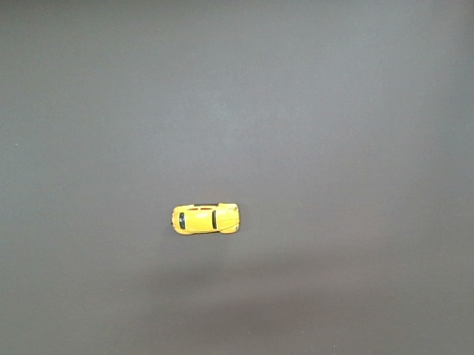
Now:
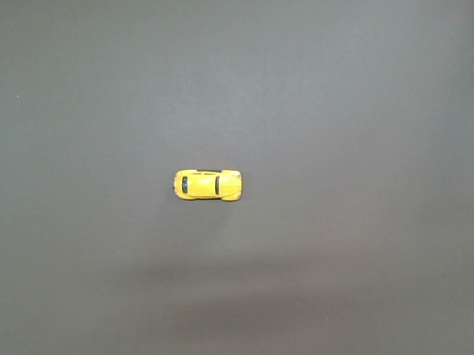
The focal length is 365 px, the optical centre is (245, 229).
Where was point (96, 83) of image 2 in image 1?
[90, 126]
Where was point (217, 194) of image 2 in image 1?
[215, 228]
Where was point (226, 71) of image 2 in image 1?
[217, 106]
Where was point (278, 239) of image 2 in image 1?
[279, 268]
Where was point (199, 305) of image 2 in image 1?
[204, 338]
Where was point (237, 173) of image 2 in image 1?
[234, 205]
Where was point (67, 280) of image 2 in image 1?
[72, 319]
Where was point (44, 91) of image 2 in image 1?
[41, 137]
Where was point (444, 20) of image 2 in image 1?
[432, 40]
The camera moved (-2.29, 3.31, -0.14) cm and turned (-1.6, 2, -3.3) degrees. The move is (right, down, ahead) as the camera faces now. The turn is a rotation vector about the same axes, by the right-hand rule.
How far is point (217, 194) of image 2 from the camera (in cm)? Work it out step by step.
In image 1: (215, 228)
Lens distortion: small
Corrected for the turn = (215, 228) rotated by (1.6, -2, 3.3) degrees = (203, 216)
Disparity in y = 216 - 194 = 22 px
Pixels from centre = 216 - 229 = -13 px
Depth = (focal length * move down - pixels from centre * move ahead) / disparity = (365 * 3.31 - (-13) * (-0.14)) / 22 = (1208.15 - 1.82) / 22 = 1206.33 / 22 = 54.8 cm
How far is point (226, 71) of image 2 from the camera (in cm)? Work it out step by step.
In image 1: (217, 106)
Lens distortion: small
Corrected for the turn = (217, 106) rotated by (1.6, -2, 3.3) degrees = (211, 92)
Disparity in y = 92 - 71 = 21 px
Pixels from centre = 92 - 229 = -137 px
Depth = (focal length * move down - pixels from centre * move ahead) / disparity = (365 * 3.31 - (-137) * (-0.14)) / 21 = (1208.15 - 19.18) / 21 = 1188.97 / 21 = 56.6 cm
